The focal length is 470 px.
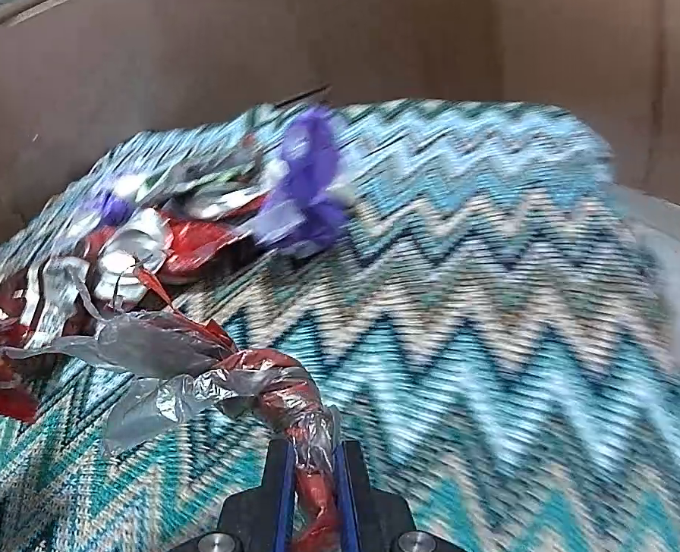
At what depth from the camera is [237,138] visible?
1.738ft

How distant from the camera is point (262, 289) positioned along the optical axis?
28.7cm

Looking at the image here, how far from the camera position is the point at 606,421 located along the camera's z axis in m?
0.170

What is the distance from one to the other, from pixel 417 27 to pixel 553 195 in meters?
0.784

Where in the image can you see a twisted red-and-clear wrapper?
(245, 393)

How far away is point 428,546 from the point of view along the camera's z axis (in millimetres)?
73

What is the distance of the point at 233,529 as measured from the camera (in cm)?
7.9

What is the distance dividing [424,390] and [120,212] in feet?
0.977

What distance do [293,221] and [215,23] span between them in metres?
0.549

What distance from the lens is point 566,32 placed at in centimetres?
94.1

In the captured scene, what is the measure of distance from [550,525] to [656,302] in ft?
0.490

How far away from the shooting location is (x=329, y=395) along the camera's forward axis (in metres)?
0.211

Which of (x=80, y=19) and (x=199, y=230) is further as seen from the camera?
(x=80, y=19)

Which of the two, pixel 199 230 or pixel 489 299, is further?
pixel 199 230

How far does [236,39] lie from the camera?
0.680 meters

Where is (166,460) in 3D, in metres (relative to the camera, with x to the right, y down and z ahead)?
(-0.081, 0.085, 0.194)

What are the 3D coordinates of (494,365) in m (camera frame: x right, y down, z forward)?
(0.072, 0.040, 0.207)
